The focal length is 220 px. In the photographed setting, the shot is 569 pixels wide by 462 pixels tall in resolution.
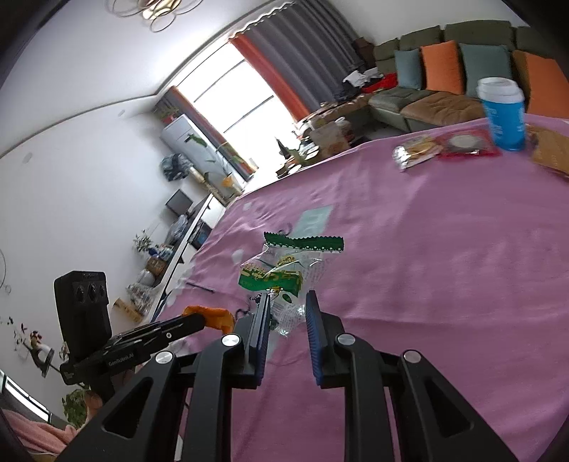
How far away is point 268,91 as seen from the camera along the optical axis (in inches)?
120.44

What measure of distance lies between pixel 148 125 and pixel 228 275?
3.955m

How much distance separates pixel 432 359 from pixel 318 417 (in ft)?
0.259

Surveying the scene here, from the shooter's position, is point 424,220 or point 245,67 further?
point 245,67

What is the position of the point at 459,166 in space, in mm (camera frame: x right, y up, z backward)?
(178, 82, -162)

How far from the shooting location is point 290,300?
0.398ft

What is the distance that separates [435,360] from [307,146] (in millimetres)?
1221

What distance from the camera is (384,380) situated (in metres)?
0.063

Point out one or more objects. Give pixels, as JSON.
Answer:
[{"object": "clear wrapper", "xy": [281, 274]}]

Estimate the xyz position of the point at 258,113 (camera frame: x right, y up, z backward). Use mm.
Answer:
(-503, 2341, -3330)

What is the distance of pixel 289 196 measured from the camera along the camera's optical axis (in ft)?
1.147

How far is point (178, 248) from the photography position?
6.694ft

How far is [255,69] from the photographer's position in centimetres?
262.4

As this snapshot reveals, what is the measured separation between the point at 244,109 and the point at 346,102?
6.793 feet

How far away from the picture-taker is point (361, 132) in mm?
1961

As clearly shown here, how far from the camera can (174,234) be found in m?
2.310

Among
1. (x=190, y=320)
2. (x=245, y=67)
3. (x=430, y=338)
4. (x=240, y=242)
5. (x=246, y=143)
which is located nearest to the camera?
(x=430, y=338)

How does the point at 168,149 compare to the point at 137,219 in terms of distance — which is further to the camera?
the point at 168,149
